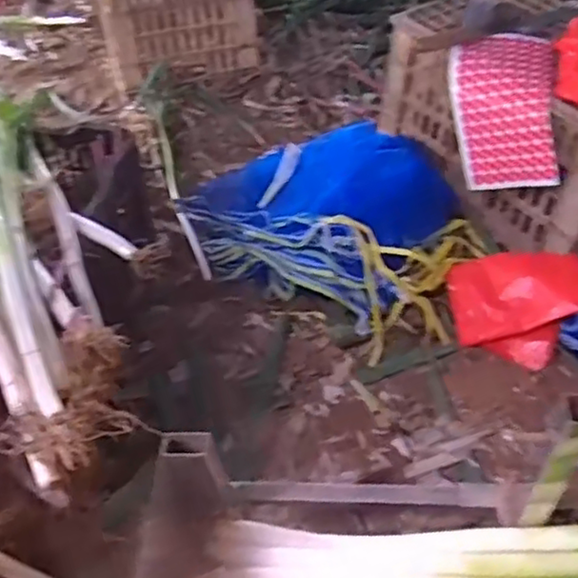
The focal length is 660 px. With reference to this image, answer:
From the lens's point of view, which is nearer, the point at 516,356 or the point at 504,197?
the point at 516,356

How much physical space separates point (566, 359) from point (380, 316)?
29.8cm

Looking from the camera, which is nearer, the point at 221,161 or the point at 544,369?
the point at 544,369

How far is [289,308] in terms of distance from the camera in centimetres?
111.9

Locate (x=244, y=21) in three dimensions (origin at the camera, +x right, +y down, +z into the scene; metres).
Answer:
(-0.102, -0.613, 1.470)

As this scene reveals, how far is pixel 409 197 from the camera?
1.146m

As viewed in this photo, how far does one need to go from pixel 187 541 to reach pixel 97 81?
1248mm

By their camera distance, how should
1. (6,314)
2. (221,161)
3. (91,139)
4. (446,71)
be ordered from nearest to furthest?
1. (6,314)
2. (91,139)
3. (446,71)
4. (221,161)

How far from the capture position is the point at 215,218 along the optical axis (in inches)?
47.93

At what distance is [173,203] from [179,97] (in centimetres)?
35.4

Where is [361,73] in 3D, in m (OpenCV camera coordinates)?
(0.173, -0.513, 1.531)

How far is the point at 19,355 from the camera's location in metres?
0.678

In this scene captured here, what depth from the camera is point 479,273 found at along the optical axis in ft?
3.472

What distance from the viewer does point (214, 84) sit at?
1.528m

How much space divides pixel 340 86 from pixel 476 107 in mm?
537

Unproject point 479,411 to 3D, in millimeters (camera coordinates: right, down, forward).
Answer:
(286, 183, 995)

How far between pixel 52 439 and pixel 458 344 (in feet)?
2.168

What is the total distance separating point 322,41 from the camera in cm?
161.9

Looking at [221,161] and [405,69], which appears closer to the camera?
[405,69]

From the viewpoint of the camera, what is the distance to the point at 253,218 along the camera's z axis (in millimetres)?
1176

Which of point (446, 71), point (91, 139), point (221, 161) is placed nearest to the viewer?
point (91, 139)

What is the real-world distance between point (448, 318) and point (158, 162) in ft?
2.189

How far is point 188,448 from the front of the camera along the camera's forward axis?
0.610 meters
